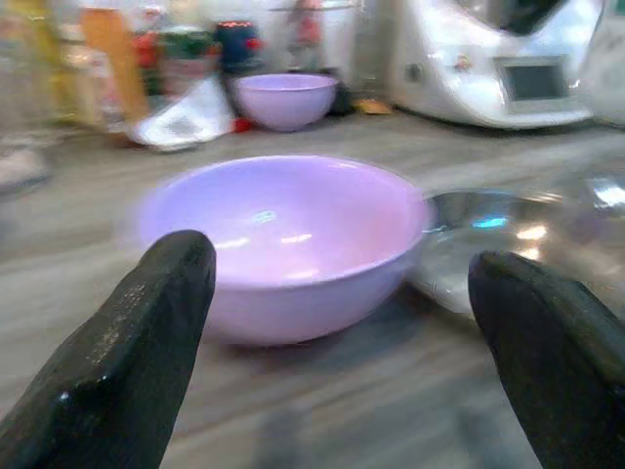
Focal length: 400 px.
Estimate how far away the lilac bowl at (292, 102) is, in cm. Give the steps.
True size ≈ 13.0 cm
Endpoints: (238, 102), (332, 102)
Size in the image = 332 - 238 = 94 px
Depth = focal length × true size / size in the image = 400 × 13.0 / 94 = 55.3 cm
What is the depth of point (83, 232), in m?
0.306
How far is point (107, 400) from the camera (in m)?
0.055
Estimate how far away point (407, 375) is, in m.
0.185
